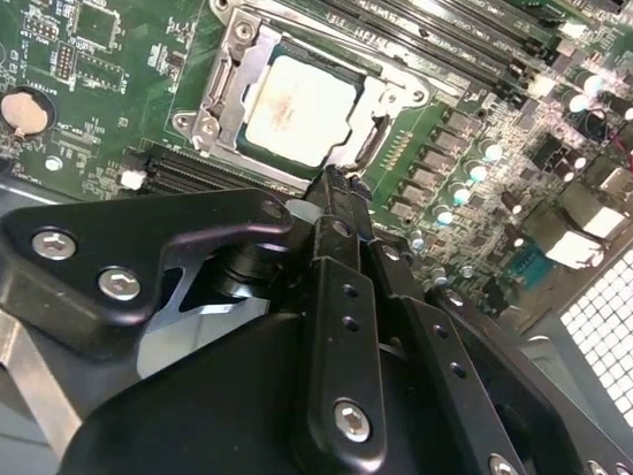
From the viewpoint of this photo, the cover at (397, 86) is 199 mm away.
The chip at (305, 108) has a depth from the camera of 200 mm.
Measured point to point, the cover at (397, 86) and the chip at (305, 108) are 42 mm apart.
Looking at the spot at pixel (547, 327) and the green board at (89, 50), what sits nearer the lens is the green board at (89, 50).
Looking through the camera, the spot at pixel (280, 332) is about 82 mm away.
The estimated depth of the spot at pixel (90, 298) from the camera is 64 mm.
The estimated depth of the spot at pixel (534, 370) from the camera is 104 mm.
